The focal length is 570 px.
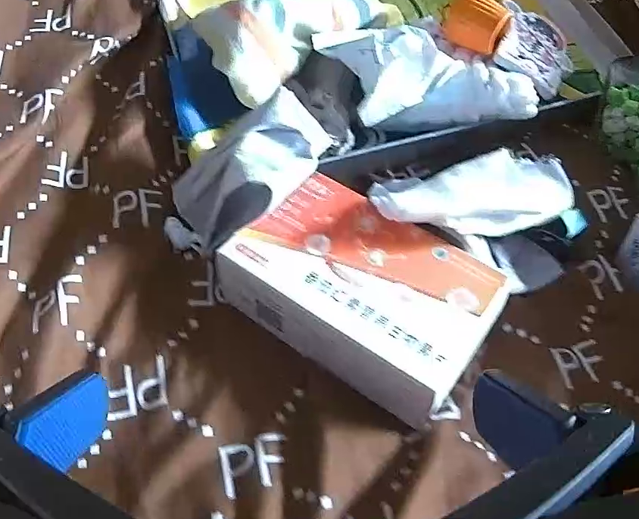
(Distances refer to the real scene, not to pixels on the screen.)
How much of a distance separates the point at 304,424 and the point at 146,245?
13.3 centimetres

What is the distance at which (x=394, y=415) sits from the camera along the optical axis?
273 millimetres

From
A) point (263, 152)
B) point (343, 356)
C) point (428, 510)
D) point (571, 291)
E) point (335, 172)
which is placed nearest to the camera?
point (428, 510)

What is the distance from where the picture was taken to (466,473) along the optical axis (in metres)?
0.255

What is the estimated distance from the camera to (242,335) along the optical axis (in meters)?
0.298

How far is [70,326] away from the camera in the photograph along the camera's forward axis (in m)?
0.269

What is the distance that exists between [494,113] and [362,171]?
97mm

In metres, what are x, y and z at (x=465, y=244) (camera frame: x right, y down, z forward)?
(0.076, -0.007, 0.288)

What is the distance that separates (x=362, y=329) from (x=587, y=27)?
382 mm

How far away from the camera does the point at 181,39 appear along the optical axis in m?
0.393

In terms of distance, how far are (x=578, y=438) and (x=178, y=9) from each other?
0.423m

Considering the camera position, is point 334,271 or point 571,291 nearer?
point 334,271

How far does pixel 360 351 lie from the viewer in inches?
10.05

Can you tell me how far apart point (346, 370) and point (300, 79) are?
0.211 metres

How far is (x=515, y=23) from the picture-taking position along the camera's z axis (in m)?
0.404

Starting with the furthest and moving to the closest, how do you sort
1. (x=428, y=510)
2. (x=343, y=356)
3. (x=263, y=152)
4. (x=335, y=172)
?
(x=335, y=172), (x=263, y=152), (x=343, y=356), (x=428, y=510)

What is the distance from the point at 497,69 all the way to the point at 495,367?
199 millimetres

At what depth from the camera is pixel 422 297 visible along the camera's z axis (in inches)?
10.55

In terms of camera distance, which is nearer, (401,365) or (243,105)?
(401,365)

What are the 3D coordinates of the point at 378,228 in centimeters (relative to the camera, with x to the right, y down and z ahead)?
(3.1, -1.6, 29.3)

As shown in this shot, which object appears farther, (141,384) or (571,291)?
(571,291)

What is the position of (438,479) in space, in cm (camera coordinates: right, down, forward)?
(5.6, 10.3, 24.7)

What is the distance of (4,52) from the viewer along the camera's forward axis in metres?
0.346
